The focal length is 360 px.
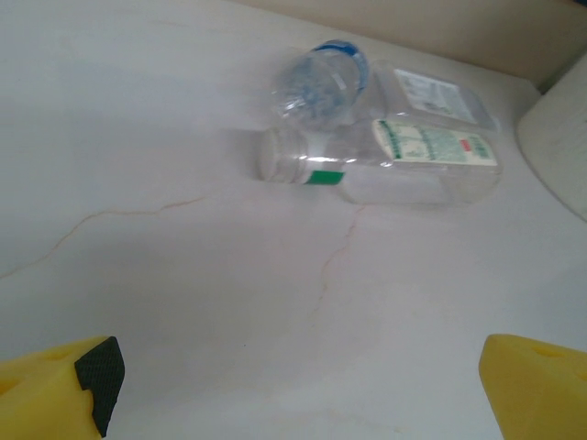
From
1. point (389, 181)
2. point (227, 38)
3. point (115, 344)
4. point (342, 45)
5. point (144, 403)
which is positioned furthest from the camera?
point (227, 38)

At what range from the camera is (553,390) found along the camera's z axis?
2.67 inches

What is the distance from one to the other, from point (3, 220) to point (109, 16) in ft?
0.72

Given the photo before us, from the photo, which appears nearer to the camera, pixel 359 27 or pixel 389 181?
pixel 389 181

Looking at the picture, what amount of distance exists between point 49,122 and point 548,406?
29.1 centimetres

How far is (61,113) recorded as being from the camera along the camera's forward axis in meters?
0.25

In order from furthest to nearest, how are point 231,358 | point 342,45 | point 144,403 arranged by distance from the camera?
point 342,45 → point 231,358 → point 144,403

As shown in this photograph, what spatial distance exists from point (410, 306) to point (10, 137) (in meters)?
0.29

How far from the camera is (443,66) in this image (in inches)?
21.18

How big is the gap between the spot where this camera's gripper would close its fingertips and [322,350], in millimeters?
141

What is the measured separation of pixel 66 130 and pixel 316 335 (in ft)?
0.70

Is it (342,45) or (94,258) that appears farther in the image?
(342,45)

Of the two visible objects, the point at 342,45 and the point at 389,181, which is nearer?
the point at 389,181

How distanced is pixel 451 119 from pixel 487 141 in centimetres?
4.2

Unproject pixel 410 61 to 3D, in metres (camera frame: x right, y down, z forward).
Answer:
(0.163, -0.221, 0.502)

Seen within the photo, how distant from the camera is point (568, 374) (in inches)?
2.66

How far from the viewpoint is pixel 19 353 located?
0.551 ft

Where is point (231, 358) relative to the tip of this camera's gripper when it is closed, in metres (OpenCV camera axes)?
(-0.037, 0.044, 0.109)

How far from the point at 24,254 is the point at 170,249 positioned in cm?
7.5

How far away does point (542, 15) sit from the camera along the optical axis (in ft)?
1.78

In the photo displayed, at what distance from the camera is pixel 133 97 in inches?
10.97

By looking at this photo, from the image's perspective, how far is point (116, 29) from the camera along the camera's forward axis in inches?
12.36

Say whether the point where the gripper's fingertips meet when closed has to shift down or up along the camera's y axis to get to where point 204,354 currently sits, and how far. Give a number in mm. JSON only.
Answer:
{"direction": "down", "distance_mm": 39}

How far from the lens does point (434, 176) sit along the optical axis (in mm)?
286

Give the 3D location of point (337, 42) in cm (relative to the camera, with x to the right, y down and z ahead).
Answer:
(3.9, -16.1, 32.6)

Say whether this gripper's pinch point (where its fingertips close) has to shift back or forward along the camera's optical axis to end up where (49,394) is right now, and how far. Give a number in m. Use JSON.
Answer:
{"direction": "back", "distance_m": 0.024}

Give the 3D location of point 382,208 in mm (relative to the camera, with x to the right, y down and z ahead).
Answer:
(78, -10, 318)
